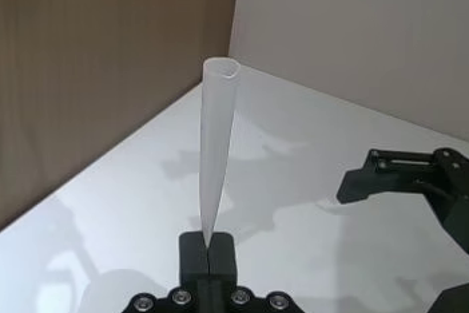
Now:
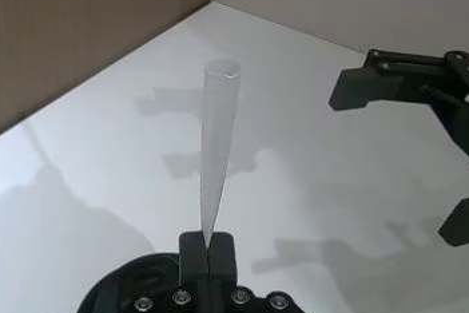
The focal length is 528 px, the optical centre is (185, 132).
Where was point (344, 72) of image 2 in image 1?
[347, 173]
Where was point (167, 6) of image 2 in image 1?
[189, 70]
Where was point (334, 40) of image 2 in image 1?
[346, 97]
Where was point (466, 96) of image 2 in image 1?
[452, 190]
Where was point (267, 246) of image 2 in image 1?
hidden
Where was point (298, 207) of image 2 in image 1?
[314, 265]
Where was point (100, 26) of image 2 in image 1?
[130, 95]
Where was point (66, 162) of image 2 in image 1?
[102, 225]
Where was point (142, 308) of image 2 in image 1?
on the gripper
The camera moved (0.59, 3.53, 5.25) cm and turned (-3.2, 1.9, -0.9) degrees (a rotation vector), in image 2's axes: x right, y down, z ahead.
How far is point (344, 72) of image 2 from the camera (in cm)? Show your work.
Same point in image 1: (347, 173)
Lens distortion: small
With the camera's turn undone = (347, 173) rotated by (3.2, -1.9, 0.9) degrees = (327, 146)
Shift in y = 146 - 72 = 74 px
Pixels from centre = 146 - 132 = 14 px
Depth = (focal length * move down - pixels from centre * move ahead) / shift = (528 * 3.53 - 14 * 5.25) / 74 = (1863.84 - 73.5) / 74 = 1790.34 / 74 = 24.2 cm
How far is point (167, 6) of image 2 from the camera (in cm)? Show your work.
Same point in image 1: (189, 70)
Lens distortion: small
With the camera's turn undone = (189, 70) rotated by (3.2, -1.9, 0.9) degrees = (173, 40)
Shift in y = 40 - 6 = 34 px
Pixels from centre = 40 - 132 = -92 px
Depth = (focal length * move down - pixels from centre * move ahead) / shift = (528 * 3.53 - (-92) * 5.25) / 34 = (1863.84 - (-483)) / 34 = 2346.84 / 34 = 69.0 cm
